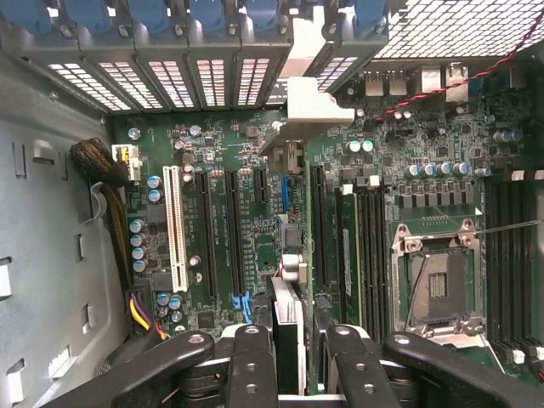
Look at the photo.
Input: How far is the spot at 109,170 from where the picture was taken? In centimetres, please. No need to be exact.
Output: That's 17 cm.
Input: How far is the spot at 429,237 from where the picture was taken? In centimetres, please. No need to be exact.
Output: That's 25 cm.
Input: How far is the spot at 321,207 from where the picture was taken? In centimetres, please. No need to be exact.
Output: That's 25 cm.
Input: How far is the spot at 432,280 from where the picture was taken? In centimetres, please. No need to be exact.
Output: That's 26 cm.
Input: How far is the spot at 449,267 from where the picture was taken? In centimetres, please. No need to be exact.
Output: That's 26 cm.
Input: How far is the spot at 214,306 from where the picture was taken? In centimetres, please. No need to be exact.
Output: That's 24 cm.
